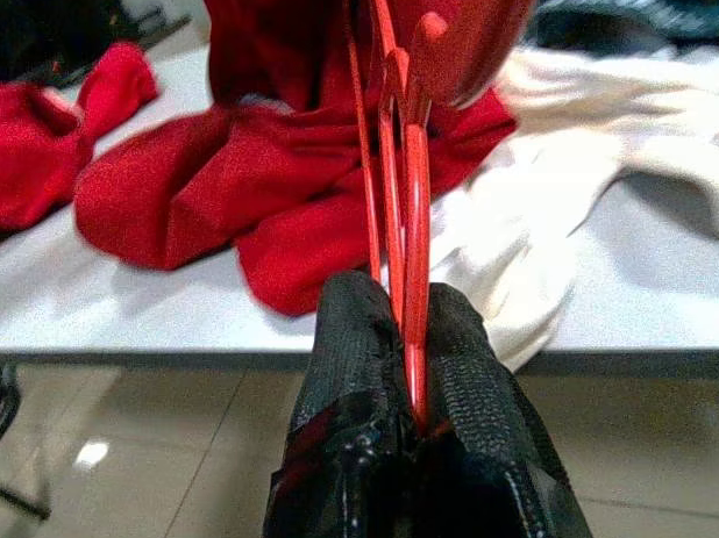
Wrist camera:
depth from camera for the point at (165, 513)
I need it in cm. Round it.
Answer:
I'd estimate 95 centimetres.
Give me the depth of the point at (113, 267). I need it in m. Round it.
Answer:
Roughly 0.31 metres.
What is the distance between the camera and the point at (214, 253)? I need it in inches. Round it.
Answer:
Depth: 11 inches.
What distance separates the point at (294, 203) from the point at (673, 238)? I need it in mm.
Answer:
That's roughly 163 millimetres.
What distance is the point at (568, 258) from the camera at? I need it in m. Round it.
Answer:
About 0.16 metres from the camera.
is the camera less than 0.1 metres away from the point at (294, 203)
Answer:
No
